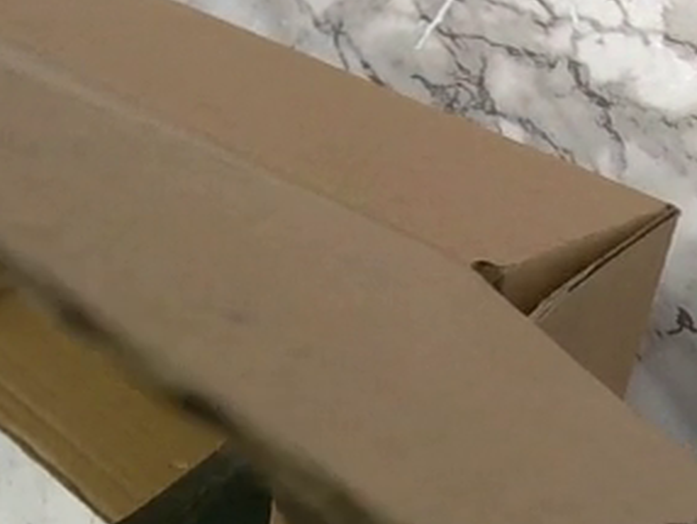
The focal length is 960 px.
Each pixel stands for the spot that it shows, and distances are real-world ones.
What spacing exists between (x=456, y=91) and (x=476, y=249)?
10.6 cm

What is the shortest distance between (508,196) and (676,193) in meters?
0.061

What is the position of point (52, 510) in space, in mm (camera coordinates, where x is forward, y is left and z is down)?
(278, 84, 71)

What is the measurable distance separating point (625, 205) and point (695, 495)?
6.0 centimetres

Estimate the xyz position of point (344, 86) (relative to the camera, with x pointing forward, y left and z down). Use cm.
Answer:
(18.5, 0.0, -3.3)

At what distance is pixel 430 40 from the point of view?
24.0 centimetres

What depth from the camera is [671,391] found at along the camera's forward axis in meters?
0.185

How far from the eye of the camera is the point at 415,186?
0.149 meters

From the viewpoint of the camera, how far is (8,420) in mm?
219

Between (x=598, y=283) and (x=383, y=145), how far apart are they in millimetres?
43

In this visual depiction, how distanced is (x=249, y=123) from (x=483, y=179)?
40 mm

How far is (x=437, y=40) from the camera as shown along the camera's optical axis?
0.239 meters

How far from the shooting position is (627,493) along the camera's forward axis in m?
0.106

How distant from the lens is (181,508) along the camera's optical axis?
111mm

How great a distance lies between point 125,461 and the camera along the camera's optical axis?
19.8 cm

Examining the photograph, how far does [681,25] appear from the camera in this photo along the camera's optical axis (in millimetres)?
203

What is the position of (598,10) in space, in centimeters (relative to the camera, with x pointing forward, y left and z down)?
(21.5, -5.6, -5.6)

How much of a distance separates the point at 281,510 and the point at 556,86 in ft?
0.398
